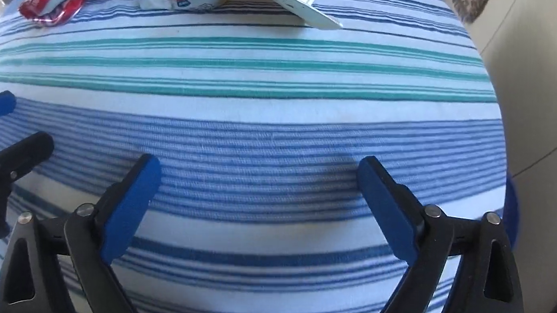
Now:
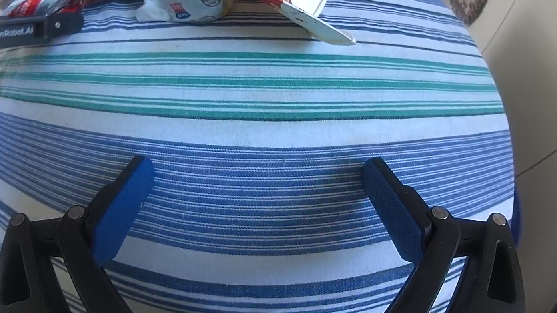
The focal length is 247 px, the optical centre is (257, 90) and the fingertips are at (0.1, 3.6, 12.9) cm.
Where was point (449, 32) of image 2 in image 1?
[442, 23]
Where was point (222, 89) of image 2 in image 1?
[218, 70]
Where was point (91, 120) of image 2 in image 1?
[96, 99]
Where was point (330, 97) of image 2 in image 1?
[319, 79]
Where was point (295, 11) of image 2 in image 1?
out of view
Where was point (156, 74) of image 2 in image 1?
[157, 56]
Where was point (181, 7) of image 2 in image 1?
out of view
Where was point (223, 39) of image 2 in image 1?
[220, 26]
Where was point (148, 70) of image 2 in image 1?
[150, 54]
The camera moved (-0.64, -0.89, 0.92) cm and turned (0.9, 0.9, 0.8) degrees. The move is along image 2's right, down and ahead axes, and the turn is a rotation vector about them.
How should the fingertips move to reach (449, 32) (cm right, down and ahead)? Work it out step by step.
Match in image 1: (442, 23)
Lens distortion: too large to triangulate
Estimated depth ≈ 17.1 cm
Right of the camera ≈ 17.6 cm
Down from the camera ≈ -5.3 cm
Offset = (right, down, depth) − fingertips = (17.6, -5.3, 17.1) − (0.1, 3.6, 12.9) = (17.5, -8.9, 4.2) cm
Would the fingertips close on that exact spot? no
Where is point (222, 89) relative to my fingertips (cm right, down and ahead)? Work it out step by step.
Match in image 1: (218, 70)
Lens distortion: small
Without the rotation = (218, 70) rotated by (-0.9, -0.9, -0.8) degrees = (214, 74)
Parallax in y = 74 − 89 = -15 px
Pixels from centre = 74 − 90 = -16 px
Depth = (focal length × move down − pixels from centre × move ahead) / parallax = (247 × (-0.89) − (-16) × 0.92) / (-15) = (-219.83 − (-14.72)) / (-15) = -205.11 / (-15) = 13.7 cm
Right of the camera = (x − centre x) × depth / focal length = (222 − 257) × 13.7 / 247 = -1.9 cm
Down from the camera = (y − centre y) × depth / focal length = (89 − 90) × 13.7 / 247 = -0.1 cm
Offset = (right, down, depth) − fingertips = (-1.9, -0.1, 13.7) − (0.1, 3.6, 12.9) = (-2.0, -3.7, 0.8) cm
Would the fingertips close on that exact spot? no
